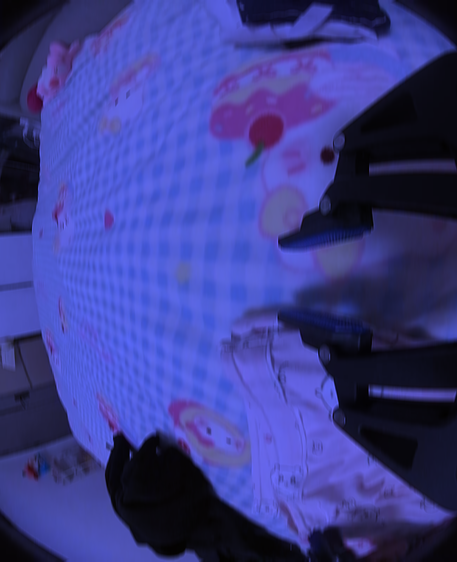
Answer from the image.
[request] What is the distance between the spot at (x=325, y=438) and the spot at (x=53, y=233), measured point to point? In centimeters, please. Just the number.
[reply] 71.1
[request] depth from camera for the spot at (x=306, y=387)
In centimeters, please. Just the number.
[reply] 10.9
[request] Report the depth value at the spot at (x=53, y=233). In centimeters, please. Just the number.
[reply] 45.3
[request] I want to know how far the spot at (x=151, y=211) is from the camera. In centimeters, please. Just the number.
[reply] 20.9
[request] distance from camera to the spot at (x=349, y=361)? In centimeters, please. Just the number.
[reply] 6.1
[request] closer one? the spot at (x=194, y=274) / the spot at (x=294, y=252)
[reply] spot at (x=294, y=252)
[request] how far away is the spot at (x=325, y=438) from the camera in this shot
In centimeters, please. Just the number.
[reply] 11.1
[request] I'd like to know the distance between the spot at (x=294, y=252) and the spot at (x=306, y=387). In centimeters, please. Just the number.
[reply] 8.3
